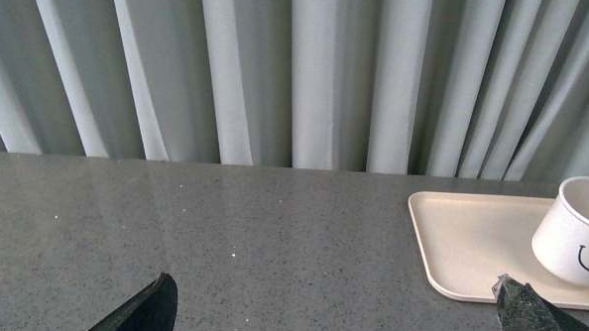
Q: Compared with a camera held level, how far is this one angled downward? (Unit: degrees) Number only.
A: 24
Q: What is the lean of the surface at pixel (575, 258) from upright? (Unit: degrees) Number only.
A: 8
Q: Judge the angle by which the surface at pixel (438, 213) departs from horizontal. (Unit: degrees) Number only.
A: 1
